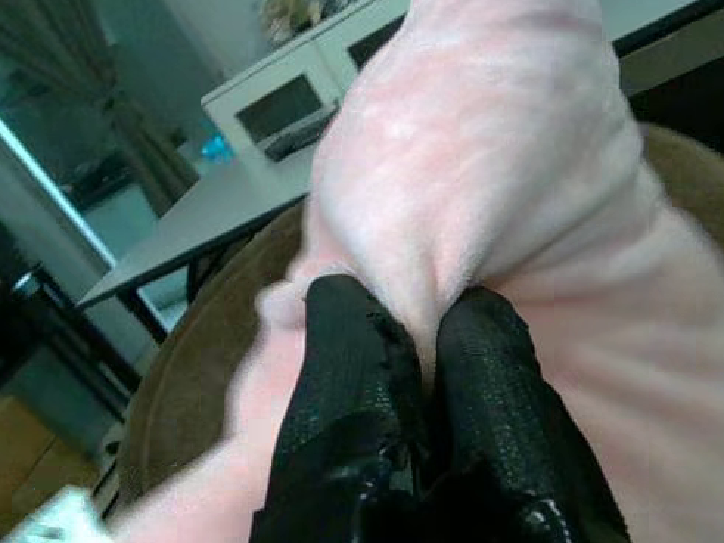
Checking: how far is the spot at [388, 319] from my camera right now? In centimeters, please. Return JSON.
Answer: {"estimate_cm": 7.5}
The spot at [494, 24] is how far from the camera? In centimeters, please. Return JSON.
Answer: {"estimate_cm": 13.7}
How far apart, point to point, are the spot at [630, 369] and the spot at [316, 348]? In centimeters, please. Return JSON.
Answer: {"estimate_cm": 8.3}
